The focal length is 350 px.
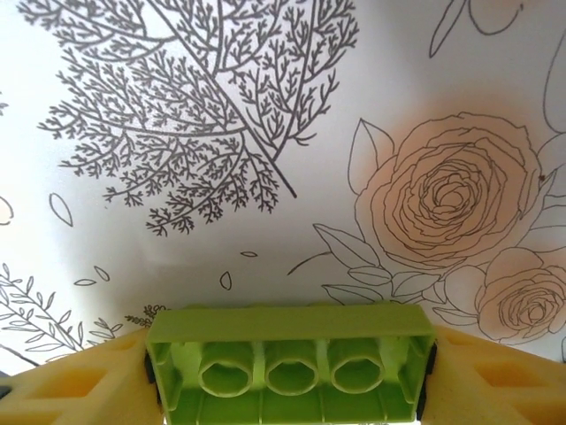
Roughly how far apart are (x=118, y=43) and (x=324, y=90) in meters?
0.04

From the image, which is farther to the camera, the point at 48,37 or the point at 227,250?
the point at 227,250

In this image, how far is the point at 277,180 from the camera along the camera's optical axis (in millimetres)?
74

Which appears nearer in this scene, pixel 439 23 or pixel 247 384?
pixel 439 23

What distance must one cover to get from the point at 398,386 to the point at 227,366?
0.146ft

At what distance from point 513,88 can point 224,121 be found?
57 mm

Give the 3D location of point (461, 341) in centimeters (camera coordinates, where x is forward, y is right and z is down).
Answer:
(7.9, 4.1, 3.0)

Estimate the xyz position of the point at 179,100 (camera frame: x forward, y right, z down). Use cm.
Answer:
(6.6, -2.0, -2.1)

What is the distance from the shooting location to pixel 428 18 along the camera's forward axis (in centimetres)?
6.1

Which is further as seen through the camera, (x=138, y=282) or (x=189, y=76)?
(x=138, y=282)

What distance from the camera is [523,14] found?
0.06 meters

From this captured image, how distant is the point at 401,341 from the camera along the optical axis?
8.3 centimetres

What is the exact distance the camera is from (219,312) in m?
0.08

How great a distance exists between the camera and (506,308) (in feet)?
0.30

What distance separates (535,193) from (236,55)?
71mm

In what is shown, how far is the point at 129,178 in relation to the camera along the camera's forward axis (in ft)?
0.24

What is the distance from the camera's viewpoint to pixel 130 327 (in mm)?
91

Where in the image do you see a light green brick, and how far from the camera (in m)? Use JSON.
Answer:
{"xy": [287, 354], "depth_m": 0.078}
